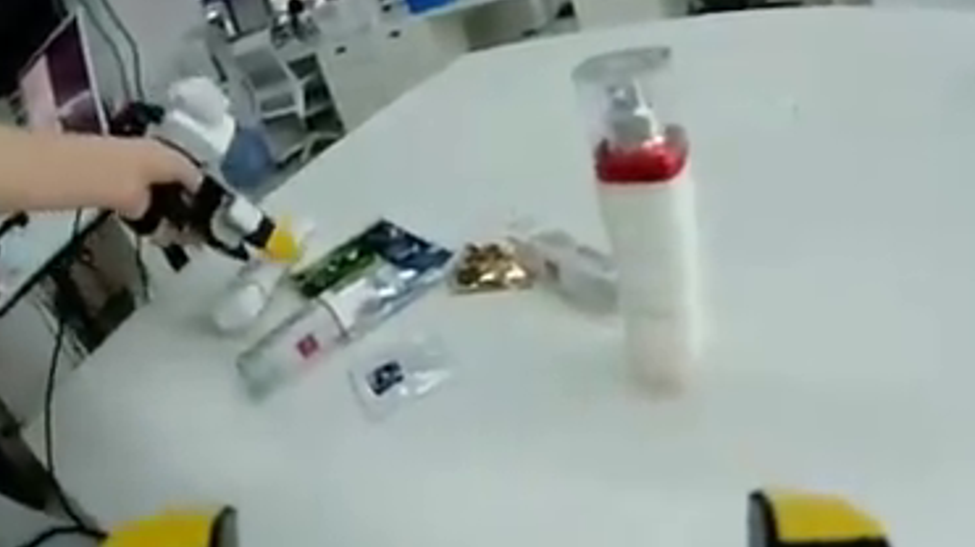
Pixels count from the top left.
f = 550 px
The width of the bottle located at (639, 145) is 4.1 cm.
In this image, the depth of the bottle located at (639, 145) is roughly 21.7 cm.
